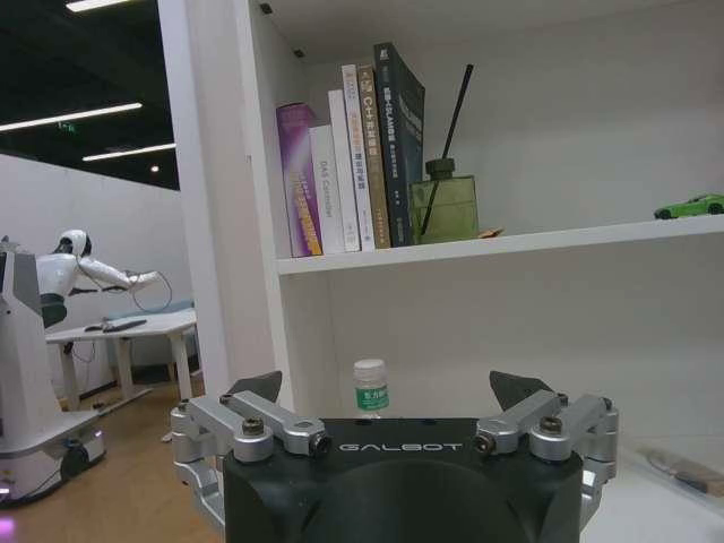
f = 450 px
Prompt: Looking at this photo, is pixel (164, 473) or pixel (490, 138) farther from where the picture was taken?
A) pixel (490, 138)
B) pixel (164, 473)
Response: B)

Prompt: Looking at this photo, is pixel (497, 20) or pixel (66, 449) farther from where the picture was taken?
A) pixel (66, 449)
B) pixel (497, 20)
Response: A)

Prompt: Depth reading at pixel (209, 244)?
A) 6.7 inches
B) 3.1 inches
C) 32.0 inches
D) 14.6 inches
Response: C)

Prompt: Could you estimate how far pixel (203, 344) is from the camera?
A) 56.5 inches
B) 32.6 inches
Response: B)

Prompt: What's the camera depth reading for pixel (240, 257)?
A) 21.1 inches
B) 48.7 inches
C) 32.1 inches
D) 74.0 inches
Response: C)

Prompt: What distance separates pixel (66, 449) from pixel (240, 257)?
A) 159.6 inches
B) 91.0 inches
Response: B)

